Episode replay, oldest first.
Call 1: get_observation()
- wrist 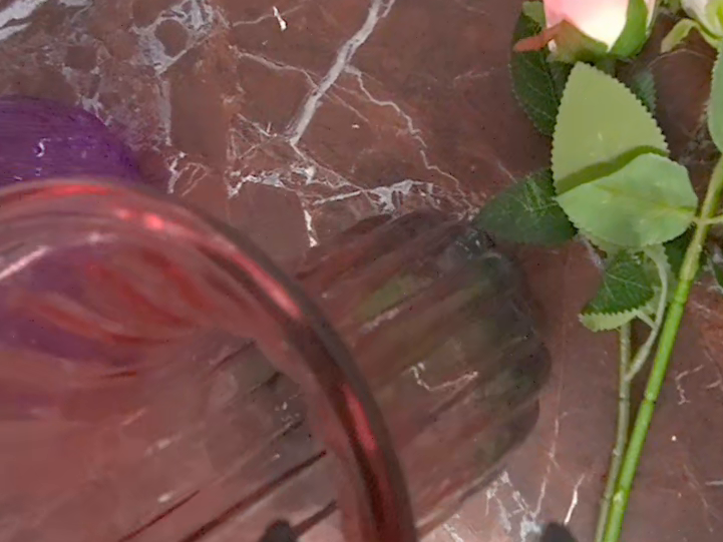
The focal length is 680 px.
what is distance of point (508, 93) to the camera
~0.284 m
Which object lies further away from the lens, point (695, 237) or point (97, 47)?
point (97, 47)
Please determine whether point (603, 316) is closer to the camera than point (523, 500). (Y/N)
Y
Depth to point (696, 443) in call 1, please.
~0.267 m
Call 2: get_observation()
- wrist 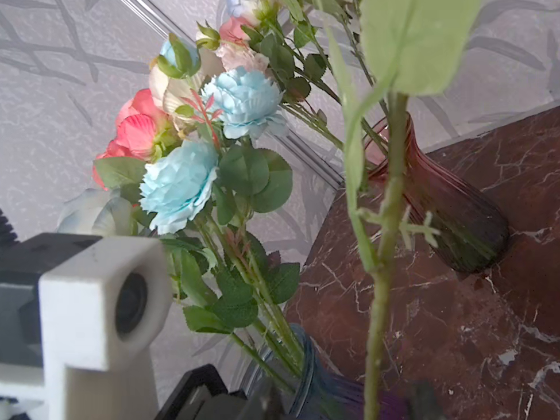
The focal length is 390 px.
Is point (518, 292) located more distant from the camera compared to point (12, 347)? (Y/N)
Y
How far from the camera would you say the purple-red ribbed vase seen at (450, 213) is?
~0.463 m
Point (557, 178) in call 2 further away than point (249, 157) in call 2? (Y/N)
Y
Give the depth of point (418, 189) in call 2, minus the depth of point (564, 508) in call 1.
0.169 m
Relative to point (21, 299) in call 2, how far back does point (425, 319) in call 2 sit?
~0.421 m
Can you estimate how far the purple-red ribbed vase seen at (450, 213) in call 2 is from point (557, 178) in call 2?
~0.165 m
